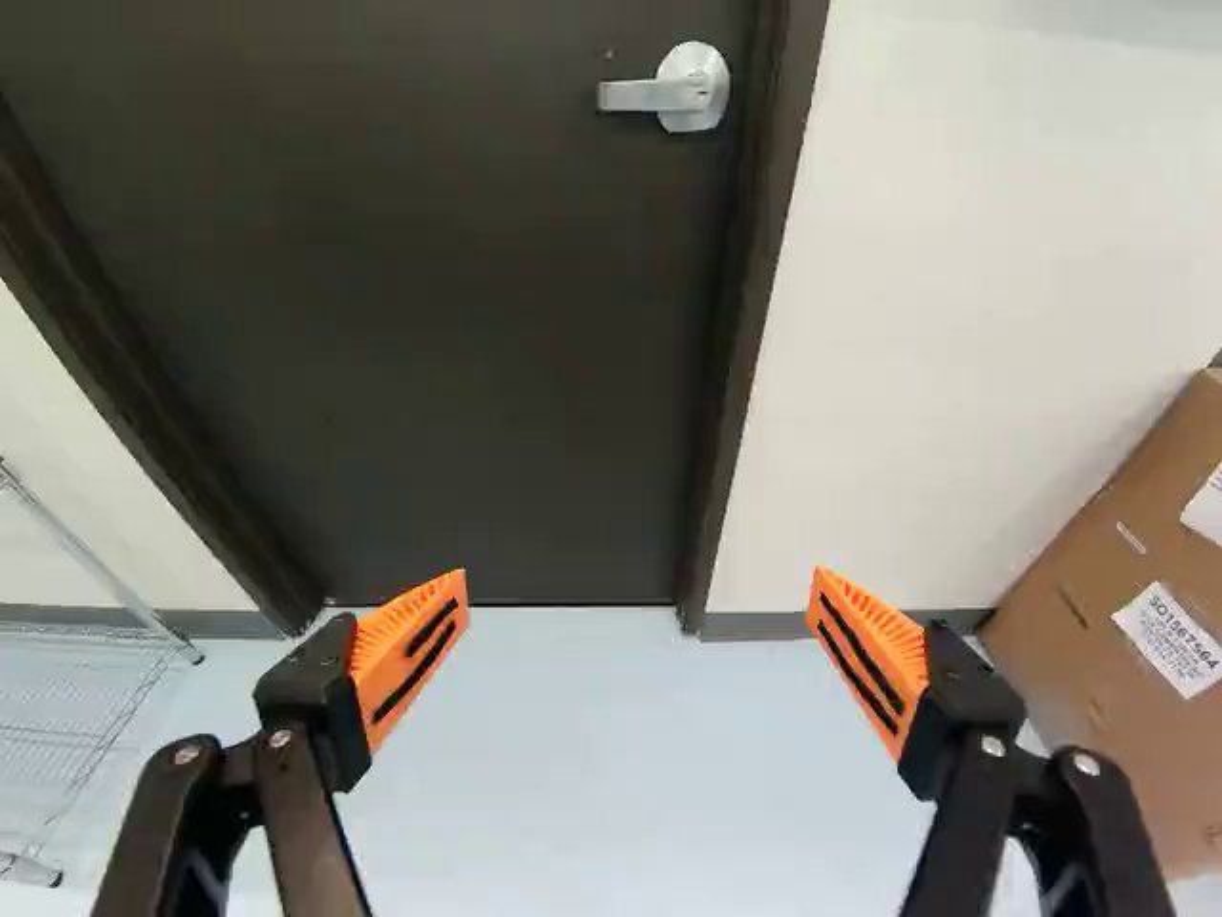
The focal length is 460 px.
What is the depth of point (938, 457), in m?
0.761
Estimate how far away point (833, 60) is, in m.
0.457
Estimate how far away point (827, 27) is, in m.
0.442
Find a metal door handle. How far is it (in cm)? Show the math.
Position in the image: (690, 90)
Edge pixels: (598, 87), (728, 87)
Size in the image = 728 - 598 = 130 px
Actual size ≈ 14.2 cm
Distance = focal length × actual size / size in the image = 460 × 14.2 / 130 = 50.2 cm
